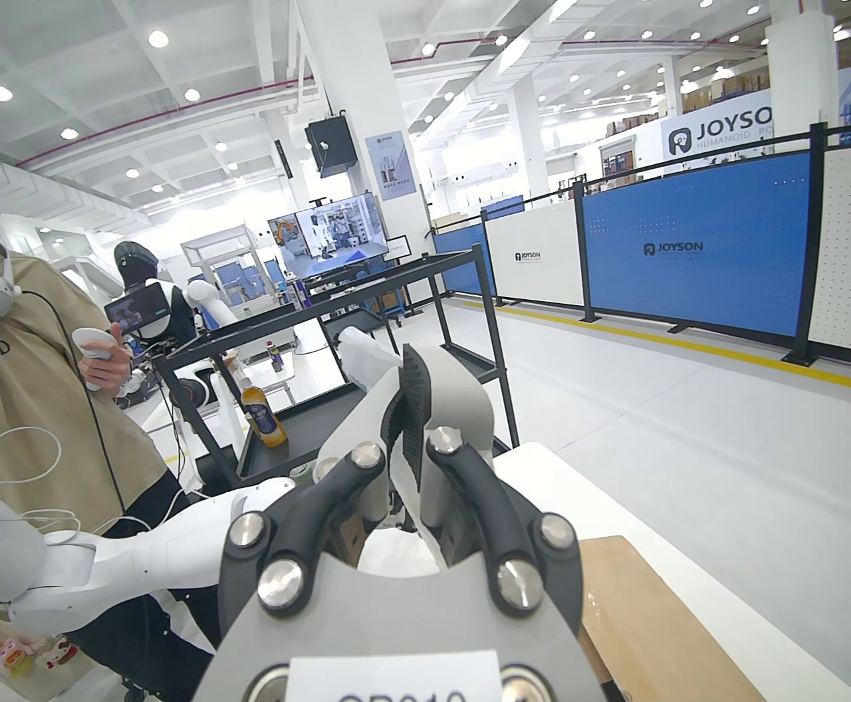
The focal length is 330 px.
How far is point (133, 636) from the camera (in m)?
0.56
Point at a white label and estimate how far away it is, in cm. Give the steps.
Position in the image: (441, 676)
Edge pixels: (289, 676), (500, 676)
Size in pixels = 500 - 289 = 211 px
Actual size ~ 3.4 cm
Depth = focal length * actual size / size in pixels = 330 * 3.4 / 211 = 5.3 cm
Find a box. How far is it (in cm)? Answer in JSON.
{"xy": [648, 642], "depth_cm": 28.5}
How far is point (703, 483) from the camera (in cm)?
118.4
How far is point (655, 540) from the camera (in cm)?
51.5
